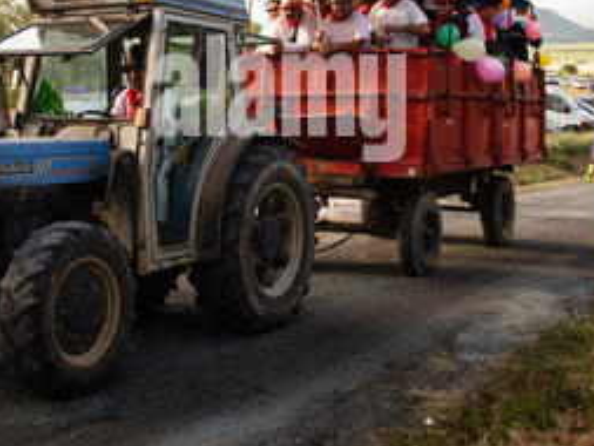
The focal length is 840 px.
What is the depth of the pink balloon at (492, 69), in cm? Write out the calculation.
Edge pixels: (474, 69), (506, 69)
Physical size: about 35.7 cm
Size in the image = 506 - 474 = 32 px
Distance from the camera = focal length * physical size / size in the image = 840 * 35.7 / 32 = 937.1 cm
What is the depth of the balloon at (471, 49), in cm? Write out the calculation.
Edge pixels: (451, 49), (486, 49)
Physical size: about 37.3 cm
Size in the image = 486 - 451 = 35 px
Distance from the camera = focal length * physical size / size in the image = 840 * 37.3 / 35 = 895.2 cm
